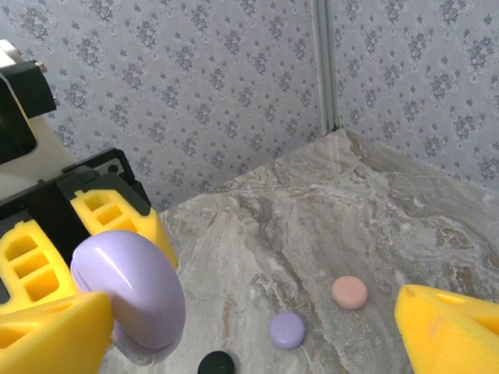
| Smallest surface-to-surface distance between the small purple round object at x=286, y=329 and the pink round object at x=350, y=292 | 0.06 metres |
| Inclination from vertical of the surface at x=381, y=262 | 90° |
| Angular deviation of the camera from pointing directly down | 55° |
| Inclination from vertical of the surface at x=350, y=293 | 83° |
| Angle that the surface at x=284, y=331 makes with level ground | 4° |
